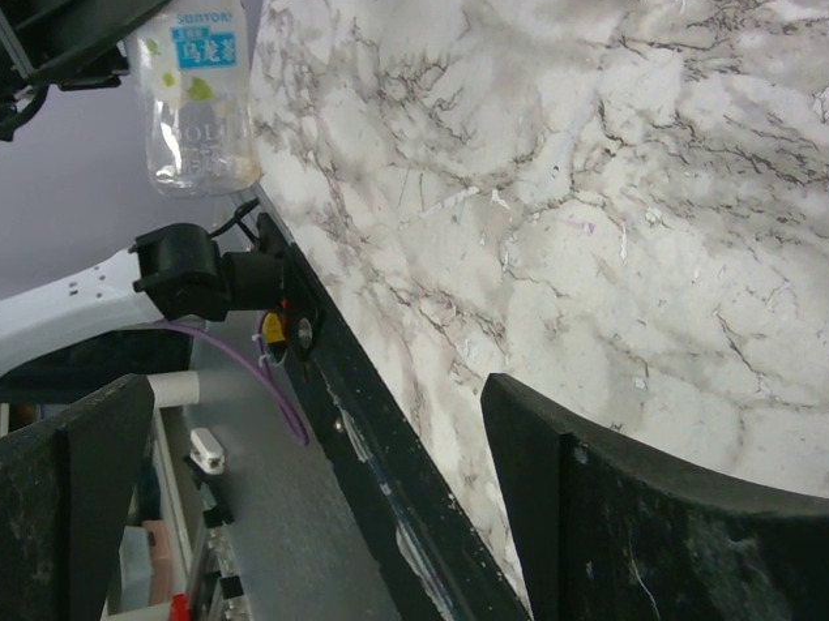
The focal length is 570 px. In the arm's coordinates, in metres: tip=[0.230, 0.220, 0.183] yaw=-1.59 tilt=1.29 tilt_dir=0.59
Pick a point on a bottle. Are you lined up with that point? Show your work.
Bottle: at (187, 50)
Going straight down, the gripper lands at: (702, 359)
Gap right in the image ≈ -0.145 m
Gap up in the image ≈ 0.153 m
Image right, in the arm's axes = (cos(yaw), sin(yaw)) = (cos(-1.59), sin(-1.59)) = (-0.019, -1.000)
Image up, in the arm's axes = (-sin(yaw), cos(yaw)) = (1.000, -0.019)
Move = gap right · image right + gap up · image up = -0.145 · (-0.019, -1.000) + 0.153 · (1.000, -0.019) = (0.156, 0.142) m
Target = tip + move = (0.230, 0.220) + (0.156, 0.142) = (0.386, 0.362) m
Distance to move = √(0.156² + 0.142²) = 0.211 m
Lined up (within 0.02 m)? 0.211 ≥ 0.02, so no
